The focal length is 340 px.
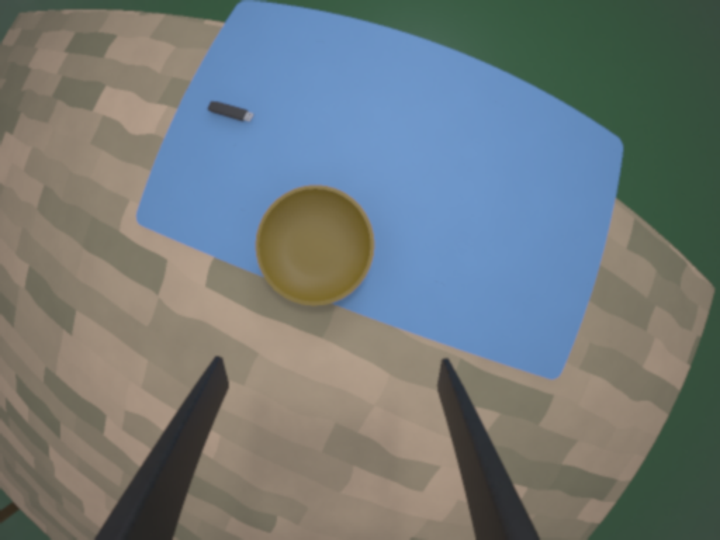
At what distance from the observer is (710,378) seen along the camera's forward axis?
3.171 feet

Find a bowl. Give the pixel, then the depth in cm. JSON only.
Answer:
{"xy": [315, 245], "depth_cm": 26.4}

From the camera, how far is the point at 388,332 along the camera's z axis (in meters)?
0.271

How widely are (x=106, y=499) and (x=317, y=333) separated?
1.284ft

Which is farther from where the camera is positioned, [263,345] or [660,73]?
[660,73]

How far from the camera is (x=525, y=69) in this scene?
94.3cm

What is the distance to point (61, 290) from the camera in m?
0.275

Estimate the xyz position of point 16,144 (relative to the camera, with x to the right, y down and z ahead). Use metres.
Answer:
(-0.475, -0.174, 0.271)

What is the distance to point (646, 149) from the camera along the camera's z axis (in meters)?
0.943

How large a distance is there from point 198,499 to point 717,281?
78.08 inches

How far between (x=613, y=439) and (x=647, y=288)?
0.171 m

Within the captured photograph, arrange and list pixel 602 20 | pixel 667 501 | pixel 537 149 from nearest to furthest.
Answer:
pixel 537 149 → pixel 602 20 → pixel 667 501

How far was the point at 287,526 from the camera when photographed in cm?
27.9

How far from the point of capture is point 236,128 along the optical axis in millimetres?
266

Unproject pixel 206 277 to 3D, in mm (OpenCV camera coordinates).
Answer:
(-133, 7, 272)

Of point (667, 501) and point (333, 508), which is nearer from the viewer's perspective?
point (333, 508)

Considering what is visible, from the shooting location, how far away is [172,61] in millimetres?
266

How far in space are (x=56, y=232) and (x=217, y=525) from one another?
375 mm

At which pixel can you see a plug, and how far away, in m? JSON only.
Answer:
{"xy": [229, 111], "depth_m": 0.259}
